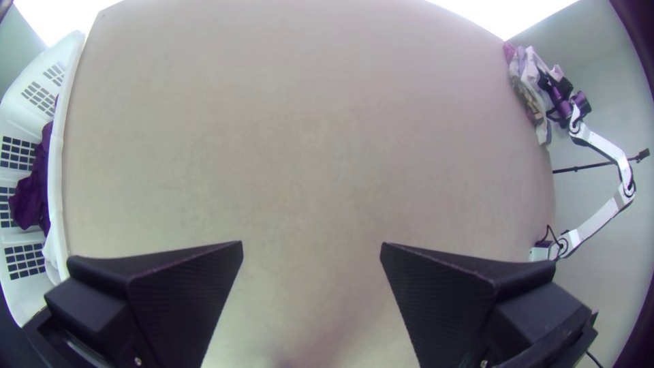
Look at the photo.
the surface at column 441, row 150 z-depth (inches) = 13
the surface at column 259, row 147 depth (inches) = 10
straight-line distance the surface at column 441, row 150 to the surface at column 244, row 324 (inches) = 14
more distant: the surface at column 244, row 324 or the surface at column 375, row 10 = surface at column 375, row 10
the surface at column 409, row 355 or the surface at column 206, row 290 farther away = surface at column 409, row 355
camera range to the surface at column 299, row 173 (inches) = 11
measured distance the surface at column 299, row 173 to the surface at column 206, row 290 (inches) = 8
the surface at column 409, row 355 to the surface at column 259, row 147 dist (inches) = 15
